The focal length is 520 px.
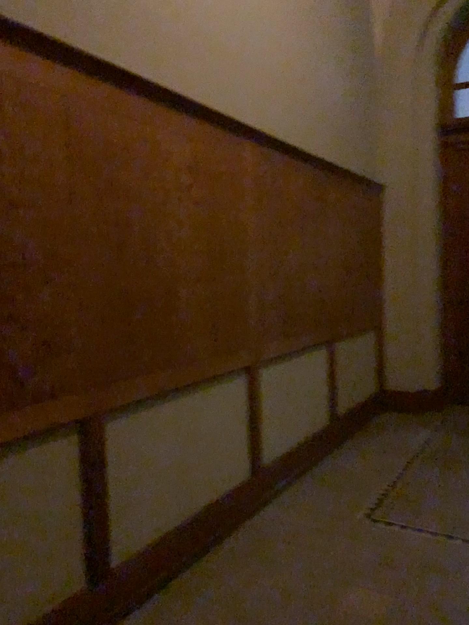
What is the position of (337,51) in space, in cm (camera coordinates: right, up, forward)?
(92, 225, 463)

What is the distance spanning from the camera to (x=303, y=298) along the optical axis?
3.95 m

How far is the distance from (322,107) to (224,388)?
261 cm

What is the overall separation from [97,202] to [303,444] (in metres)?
2.64

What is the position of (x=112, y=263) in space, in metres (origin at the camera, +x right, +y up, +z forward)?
(-0.51, 0.18, 2.19)

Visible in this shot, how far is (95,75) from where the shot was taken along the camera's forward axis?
2.08 meters

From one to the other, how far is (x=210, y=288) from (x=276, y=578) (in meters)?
1.46

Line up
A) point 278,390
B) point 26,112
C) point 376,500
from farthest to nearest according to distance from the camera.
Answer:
point 278,390 > point 376,500 > point 26,112

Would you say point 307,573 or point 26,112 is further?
point 307,573

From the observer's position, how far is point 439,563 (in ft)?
8.14

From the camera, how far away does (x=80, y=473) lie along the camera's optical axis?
2062mm

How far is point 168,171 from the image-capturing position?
2521 mm

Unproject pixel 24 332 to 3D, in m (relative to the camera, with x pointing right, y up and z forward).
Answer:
(-0.72, -0.09, 1.82)

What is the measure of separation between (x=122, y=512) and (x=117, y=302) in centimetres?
92

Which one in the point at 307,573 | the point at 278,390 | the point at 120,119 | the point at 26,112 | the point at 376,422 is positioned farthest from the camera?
the point at 376,422

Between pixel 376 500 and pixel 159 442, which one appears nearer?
pixel 159 442

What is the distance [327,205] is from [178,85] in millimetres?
2053

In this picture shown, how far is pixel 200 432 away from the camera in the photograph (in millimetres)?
2828

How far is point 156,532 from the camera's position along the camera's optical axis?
2.48m

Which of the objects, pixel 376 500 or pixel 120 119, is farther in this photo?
pixel 376 500

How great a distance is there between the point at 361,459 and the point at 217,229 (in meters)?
2.12

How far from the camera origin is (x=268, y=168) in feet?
11.3

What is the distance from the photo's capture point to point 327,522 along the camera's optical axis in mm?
2918
